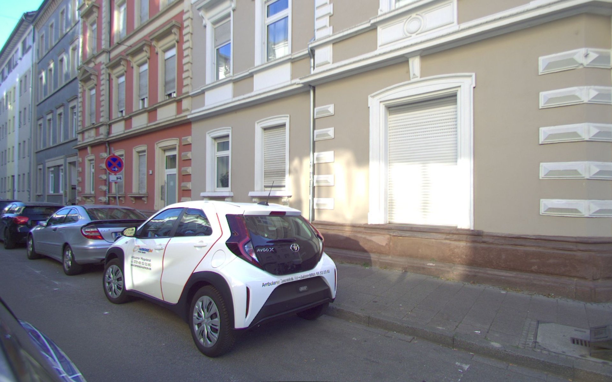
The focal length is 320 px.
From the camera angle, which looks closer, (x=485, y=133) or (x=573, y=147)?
(x=573, y=147)

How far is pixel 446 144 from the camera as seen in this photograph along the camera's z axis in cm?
602

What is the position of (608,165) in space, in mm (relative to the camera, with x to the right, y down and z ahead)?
(4337, -337, 4495)

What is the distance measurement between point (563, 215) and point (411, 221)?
2.40 meters

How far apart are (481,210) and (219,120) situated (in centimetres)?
798

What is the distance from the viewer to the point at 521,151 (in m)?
5.04

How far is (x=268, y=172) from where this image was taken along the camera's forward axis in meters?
9.12

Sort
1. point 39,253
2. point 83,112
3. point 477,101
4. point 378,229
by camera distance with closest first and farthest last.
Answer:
point 477,101 < point 378,229 < point 39,253 < point 83,112

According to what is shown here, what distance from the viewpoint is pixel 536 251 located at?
4813 millimetres

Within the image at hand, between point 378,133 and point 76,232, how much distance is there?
6.36 meters

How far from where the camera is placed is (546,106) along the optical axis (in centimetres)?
487

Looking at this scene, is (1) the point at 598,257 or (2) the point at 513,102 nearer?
(1) the point at 598,257

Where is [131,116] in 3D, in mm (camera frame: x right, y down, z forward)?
(-7552, -3182, 14185)

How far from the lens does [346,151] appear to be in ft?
23.3

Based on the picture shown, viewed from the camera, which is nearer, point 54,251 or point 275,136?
point 54,251

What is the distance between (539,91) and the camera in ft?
16.2

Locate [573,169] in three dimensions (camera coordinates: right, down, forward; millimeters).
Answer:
(3952, -295, 4619)

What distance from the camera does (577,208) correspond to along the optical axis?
4581 millimetres

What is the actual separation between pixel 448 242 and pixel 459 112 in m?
2.32

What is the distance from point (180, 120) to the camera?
11431mm

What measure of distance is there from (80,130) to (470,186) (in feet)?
64.6

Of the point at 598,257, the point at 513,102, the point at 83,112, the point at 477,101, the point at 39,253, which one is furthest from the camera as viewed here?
the point at 83,112

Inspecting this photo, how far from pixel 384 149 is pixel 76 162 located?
19.4 m
